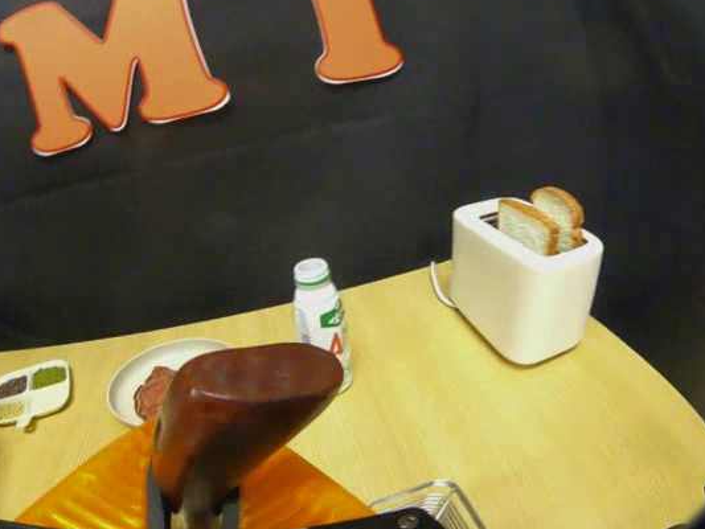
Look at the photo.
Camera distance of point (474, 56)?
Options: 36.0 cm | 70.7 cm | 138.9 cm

70.7 cm

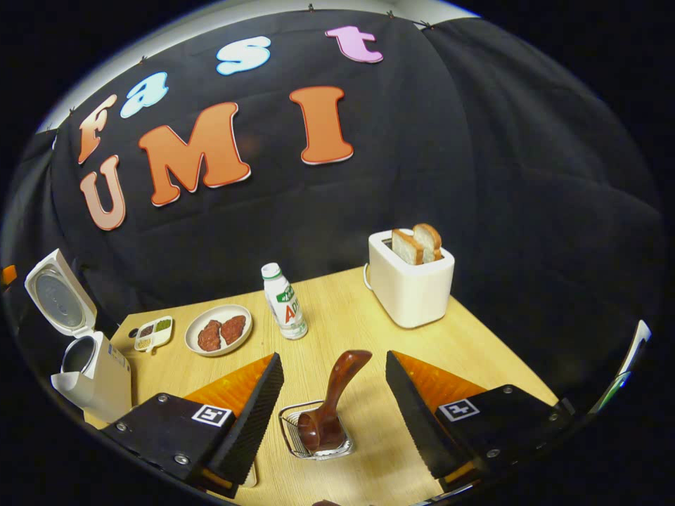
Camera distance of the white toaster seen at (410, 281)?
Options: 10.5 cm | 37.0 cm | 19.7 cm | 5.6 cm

37.0 cm

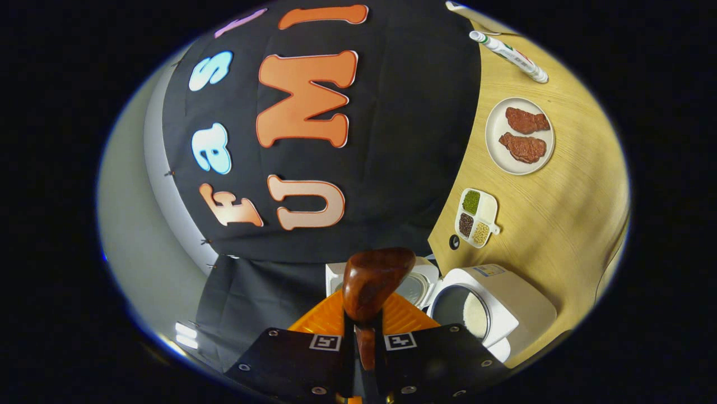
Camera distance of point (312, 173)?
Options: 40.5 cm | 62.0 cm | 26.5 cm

62.0 cm

